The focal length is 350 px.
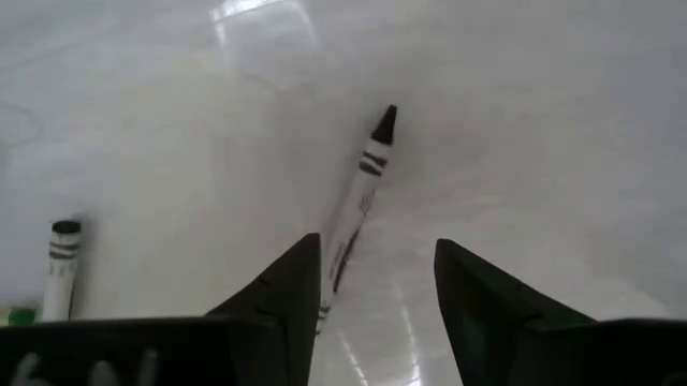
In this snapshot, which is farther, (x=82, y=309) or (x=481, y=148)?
(x=82, y=309)

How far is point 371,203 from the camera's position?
0.126 metres

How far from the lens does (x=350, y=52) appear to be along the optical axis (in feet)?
0.366

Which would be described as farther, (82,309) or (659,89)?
(82,309)

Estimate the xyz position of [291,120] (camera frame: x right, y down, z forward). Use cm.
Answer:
(-1.9, -2.5, 11.8)

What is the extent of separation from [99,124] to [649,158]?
0.192 metres

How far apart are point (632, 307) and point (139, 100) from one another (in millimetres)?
201

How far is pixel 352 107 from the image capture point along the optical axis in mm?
117

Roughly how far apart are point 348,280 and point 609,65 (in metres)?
0.115

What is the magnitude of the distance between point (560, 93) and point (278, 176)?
9.9 cm

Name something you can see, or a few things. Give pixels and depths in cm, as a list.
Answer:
- grey crayon (360, 204): 12.6 cm

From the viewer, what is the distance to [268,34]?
0.111 m

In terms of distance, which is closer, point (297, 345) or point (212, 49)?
point (297, 345)

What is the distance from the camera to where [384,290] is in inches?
5.37

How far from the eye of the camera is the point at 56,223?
5.03 inches

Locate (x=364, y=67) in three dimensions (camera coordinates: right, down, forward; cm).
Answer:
(0.6, -4.1, 11.3)

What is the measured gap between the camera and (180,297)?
0.457 feet

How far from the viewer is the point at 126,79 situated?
0.379 ft
